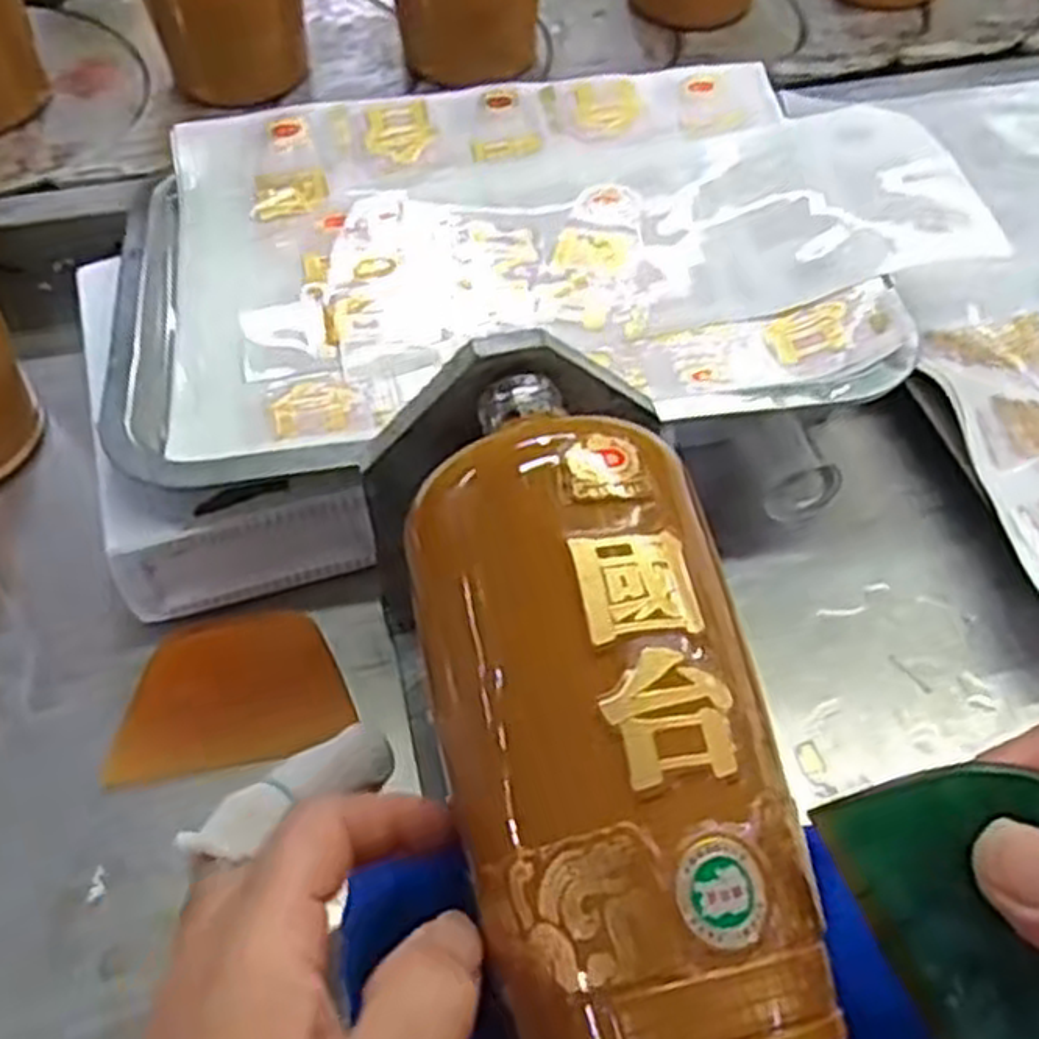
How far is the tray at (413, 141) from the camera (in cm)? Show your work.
Opposite edges: (97, 424), (909, 315)
Real size ≈ 34.2 cm
Size in pixels = √((909 - 97)² + (424 - 315)²) = 819 px
Focal length ≈ 1050 px
Distance from the camera = focal length × real size / size in pixels = 1050 × 34.2 / 819 = 43.8 cm
